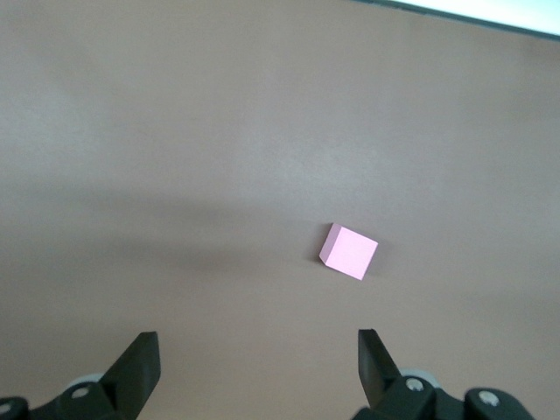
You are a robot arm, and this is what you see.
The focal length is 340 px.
measured depth of pixel x=431, y=136: 535 mm
pixel x=352, y=280 z distance from camera: 551 mm
pixel x=532, y=339 range from camera: 570 mm
estimated 3D distance, pixel x=167, y=132 to pixel x=431, y=136: 414 mm
depth at pixel x=255, y=33: 513 mm
